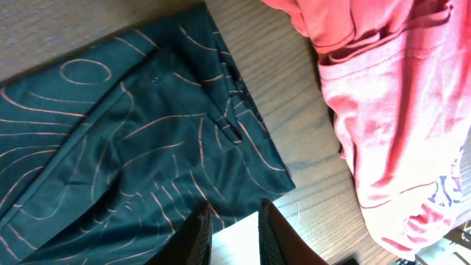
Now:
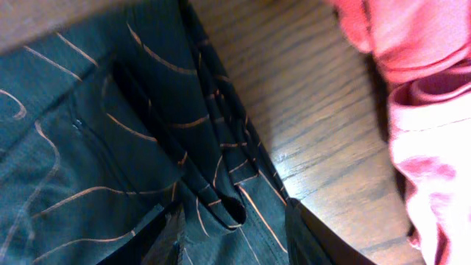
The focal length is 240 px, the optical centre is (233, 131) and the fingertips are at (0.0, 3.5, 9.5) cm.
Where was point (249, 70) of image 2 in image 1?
[241, 48]
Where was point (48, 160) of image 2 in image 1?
[127, 106]
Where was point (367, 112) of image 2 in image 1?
[309, 73]
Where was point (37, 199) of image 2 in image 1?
[119, 131]
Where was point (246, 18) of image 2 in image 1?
[239, 17]
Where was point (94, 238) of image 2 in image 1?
[164, 146]
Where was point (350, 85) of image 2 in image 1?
[299, 56]
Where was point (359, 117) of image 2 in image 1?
[305, 76]
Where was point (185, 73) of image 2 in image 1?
[210, 50]
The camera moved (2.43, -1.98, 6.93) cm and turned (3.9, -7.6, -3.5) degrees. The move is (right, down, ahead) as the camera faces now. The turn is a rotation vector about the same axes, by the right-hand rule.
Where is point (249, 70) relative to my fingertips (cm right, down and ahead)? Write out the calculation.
Same point in image 1: (241, 48)
Lens distortion: small
With the camera's turn undone = (241, 48) rotated by (-3.9, 7.6, 3.5) degrees = (277, 66)
Disparity in x = 277 - 249 = 28 px
Pixels from centre = 277 - 233 = 44 px
Depth = (focal length · move right - pixels from centre · move ahead) / disparity = (240 · 2.43 - 44 · 6.93) / 28 = (583.2 - 304.92) / 28 = 278.28 / 28 = 9.9 cm
Right of the camera = (x - centre x) · depth / focal length = (249 - 233) · 9.9 / 240 = 0.7 cm
Down from the camera = (y - centre y) · depth / focal length = (70 - 131) · 9.9 / 240 = -2.5 cm
Offset = (right, down, depth) - fingertips = (0.7, -2.5, 9.9) - (0.0, 3.5, 9.5) = (0.7, -6.0, 0.4) cm
Between the fingers? no
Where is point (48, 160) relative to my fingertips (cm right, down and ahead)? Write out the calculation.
Same point in image 1: (127, 106)
Lens distortion: small
With the camera's turn undone = (127, 106) rotated by (-3.9, 7.6, 3.5) degrees = (165, 118)
Disparity in x = 165 - 48 = 117 px
Pixels from centre = 165 - 233 = -68 px
Depth = (focal length · move right - pixels from centre · move ahead) / disparity = (240 · 2.43 - (-68) · 6.93) / 117 = (583.2 - (-471.24)) / 117 = 1054.44 / 117 = 9.0 cm
Right of the camera = (x - centre x) · depth / focal length = (48 - 233) · 9.0 / 240 = -6.9 cm
Down from the camera = (y - centre y) · depth / focal length = (160 - 131) · 9.0 / 240 = 1.1 cm
Offset = (right, down, depth) - fingertips = (-6.9, 1.1, 9.0) - (0.0, 3.5, 9.5) = (-6.9, -2.4, -0.5) cm
Between the fingers? no
